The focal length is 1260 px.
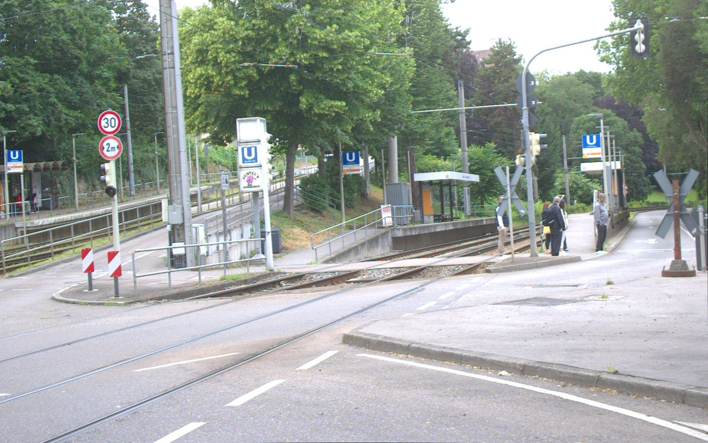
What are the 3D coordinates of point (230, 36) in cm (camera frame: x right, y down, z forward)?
(-440, -649, 4584)

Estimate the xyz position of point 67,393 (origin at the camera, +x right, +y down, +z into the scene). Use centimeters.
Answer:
(-262, 161, 1164)

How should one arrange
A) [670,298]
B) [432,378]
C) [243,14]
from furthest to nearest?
[243,14] > [670,298] > [432,378]

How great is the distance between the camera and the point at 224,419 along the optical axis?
30.8 ft

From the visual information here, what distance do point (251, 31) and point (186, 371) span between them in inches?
1365

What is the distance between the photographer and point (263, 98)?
49.4 metres

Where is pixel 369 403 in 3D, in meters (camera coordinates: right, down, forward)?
(0.14, 1.45, 9.93)

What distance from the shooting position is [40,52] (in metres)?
69.2

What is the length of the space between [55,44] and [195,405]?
2407 inches

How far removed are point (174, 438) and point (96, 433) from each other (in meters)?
0.65

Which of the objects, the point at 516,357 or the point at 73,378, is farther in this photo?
the point at 73,378

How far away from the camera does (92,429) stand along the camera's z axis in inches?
370

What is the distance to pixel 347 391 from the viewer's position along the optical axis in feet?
34.8

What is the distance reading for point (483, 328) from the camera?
1462 centimetres

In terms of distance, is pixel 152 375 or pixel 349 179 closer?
pixel 152 375

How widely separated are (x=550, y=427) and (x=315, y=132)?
133 ft

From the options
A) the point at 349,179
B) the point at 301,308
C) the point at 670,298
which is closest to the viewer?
the point at 670,298

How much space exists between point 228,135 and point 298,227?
465 centimetres

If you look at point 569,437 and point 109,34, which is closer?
point 569,437

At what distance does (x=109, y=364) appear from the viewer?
1379cm

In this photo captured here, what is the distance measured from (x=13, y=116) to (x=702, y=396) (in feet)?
190

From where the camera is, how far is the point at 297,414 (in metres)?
9.50

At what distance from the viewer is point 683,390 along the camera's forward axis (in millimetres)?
9507
